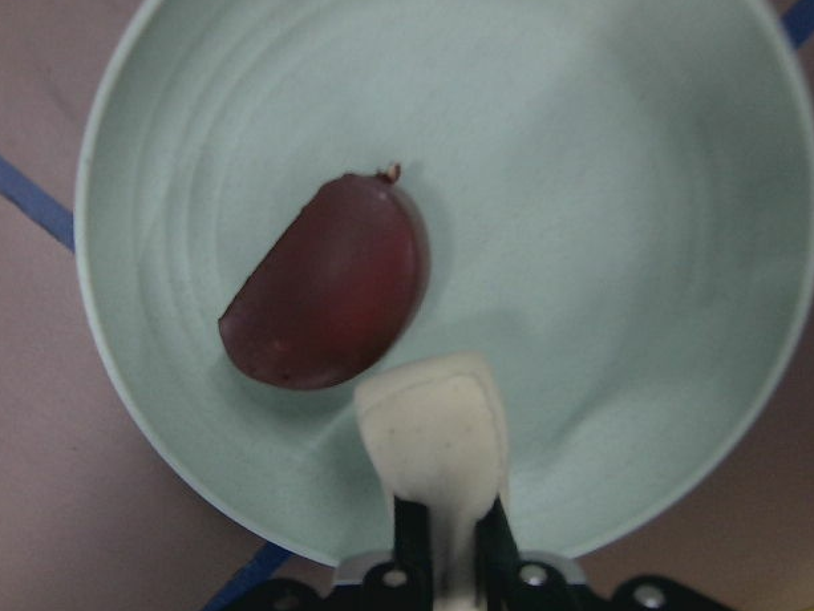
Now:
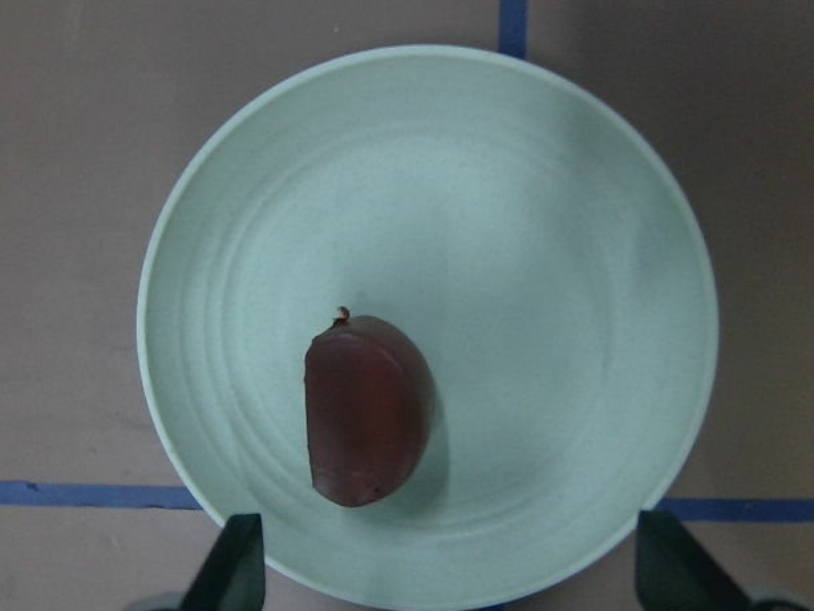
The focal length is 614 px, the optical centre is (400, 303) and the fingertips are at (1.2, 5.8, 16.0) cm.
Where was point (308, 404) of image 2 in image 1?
[286, 236]
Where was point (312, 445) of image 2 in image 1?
[254, 281]
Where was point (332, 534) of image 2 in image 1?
[188, 374]
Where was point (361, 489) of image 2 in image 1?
[270, 364]
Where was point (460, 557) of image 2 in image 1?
[297, 486]
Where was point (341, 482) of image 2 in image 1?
[253, 340]
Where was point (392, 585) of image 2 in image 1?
[213, 466]
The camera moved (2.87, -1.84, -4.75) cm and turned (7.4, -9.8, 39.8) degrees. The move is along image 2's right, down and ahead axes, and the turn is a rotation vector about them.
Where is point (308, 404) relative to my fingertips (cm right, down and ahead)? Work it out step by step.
Match in image 1: (286, 236)
Lens distortion: small
Corrected for the turn = (286, 236) rotated by (-7.4, 9.8, -39.8) degrees = (395, 362)
Shift in x = 395 - 308 = 87 px
Pixels from centre = 395 - 400 = -5 px
Depth = (focal length · move right - pixels from centre · move ahead) / shift = (614 · 2.87 - (-5) · (-4.75)) / 87 = (1762.18 - 23.75) / 87 = 1738.43 / 87 = 20.0 cm
Right of the camera = (x - centre x) · depth / focal length = (308 - 400) · 20.0 / 614 = -3.0 cm
Down from the camera = (y - centre y) · depth / focal length = (404 - 303) · 20.0 / 614 = 3.3 cm
Offset = (right, down, depth) - fingertips = (-3.0, 3.3, 20.0) - (1.2, 5.8, 16.0) = (-4.2, -2.5, 4.0) cm
Between the fingers? no
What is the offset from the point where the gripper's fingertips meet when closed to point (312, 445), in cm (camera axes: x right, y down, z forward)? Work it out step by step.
Match in image 1: (254, 281)
Lens distortion: small
Corrected for the turn = (254, 281) rotated by (-7.4, 9.8, -39.8) degrees = (398, 417)
Shift in x = 398 - 312 = 86 px
Pixels from centre = 398 - 400 = -2 px
Depth = (focal length · move right - pixels from centre · move ahead) / shift = (614 · 2.87 - (-2) · (-4.75)) / 86 = (1762.18 - 9.5) / 86 = 1752.68 / 86 = 20.4 cm
Right of the camera = (x - centre x) · depth / focal length = (312 - 400) · 20.4 / 614 = -2.9 cm
Down from the camera = (y - centre y) · depth / focal length = (445 - 303) · 20.4 / 614 = 4.7 cm
Offset = (right, down, depth) - fingertips = (-2.9, 4.7, 20.4) - (1.2, 5.8, 16.0) = (-4.1, -1.1, 4.4) cm
Between the fingers? no
